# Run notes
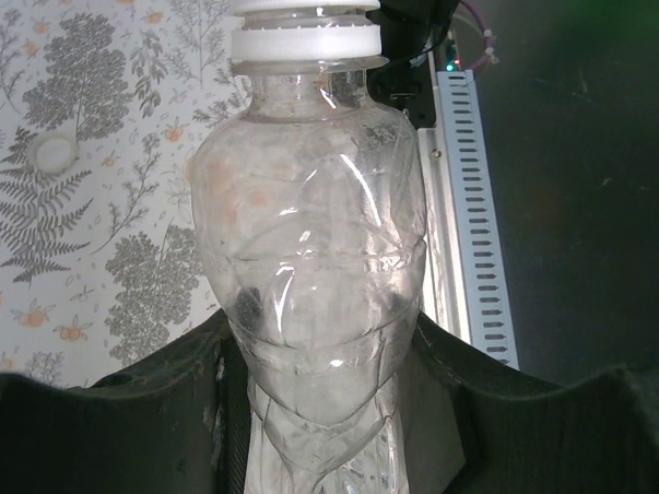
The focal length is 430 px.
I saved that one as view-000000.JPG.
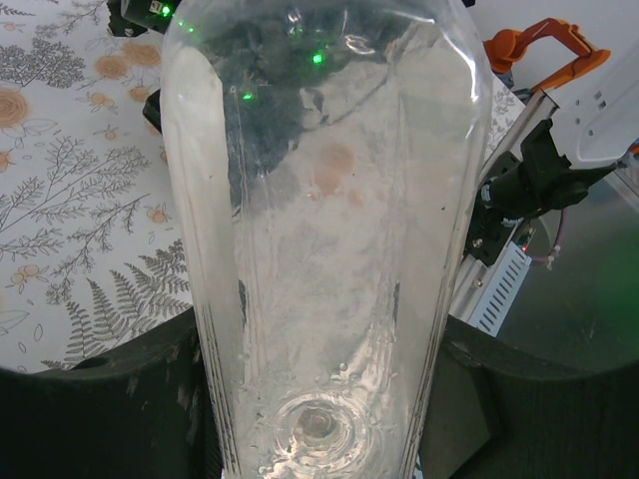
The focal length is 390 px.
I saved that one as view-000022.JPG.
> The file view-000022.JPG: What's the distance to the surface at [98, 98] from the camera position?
Estimated at 377 mm.
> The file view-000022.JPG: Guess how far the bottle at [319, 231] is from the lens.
The bottle at [319, 231] sits about 100 mm away.
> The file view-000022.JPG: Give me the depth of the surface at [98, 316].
About 311 mm from the camera.
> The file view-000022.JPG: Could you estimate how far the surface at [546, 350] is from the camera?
I'd say 480 mm.
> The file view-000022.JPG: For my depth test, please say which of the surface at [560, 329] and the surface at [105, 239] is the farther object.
Looks like the surface at [560, 329].
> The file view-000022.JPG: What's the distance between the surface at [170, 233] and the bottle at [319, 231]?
290 mm
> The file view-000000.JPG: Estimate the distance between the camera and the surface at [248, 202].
Around 82 mm.
